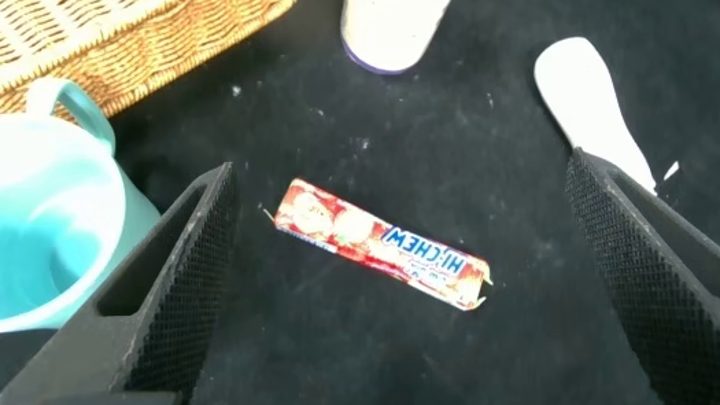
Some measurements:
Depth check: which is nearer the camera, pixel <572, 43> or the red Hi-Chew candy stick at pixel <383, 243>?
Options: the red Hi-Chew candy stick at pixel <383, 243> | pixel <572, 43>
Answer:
the red Hi-Chew candy stick at pixel <383, 243>
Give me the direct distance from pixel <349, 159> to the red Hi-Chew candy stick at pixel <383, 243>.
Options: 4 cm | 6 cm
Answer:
6 cm
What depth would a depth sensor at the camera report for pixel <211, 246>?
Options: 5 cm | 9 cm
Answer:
9 cm
